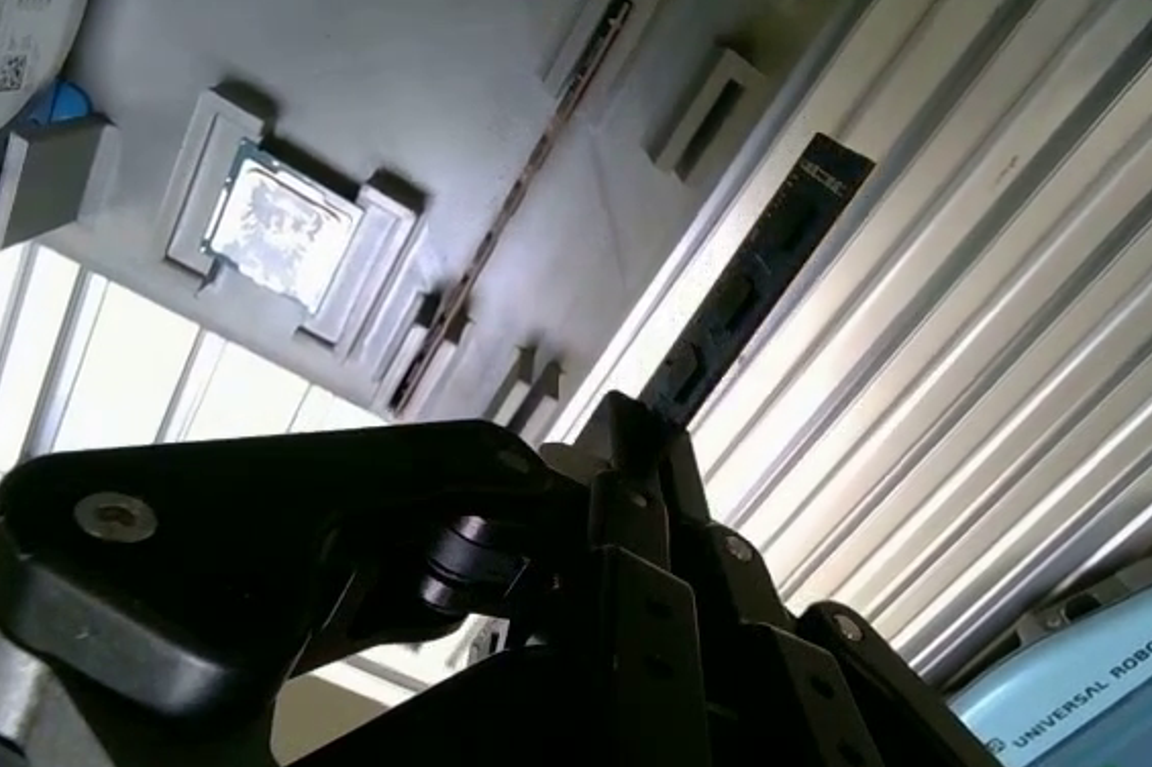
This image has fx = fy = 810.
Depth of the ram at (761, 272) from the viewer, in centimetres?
About 13.5 cm.

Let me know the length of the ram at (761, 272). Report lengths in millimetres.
About 55 mm.

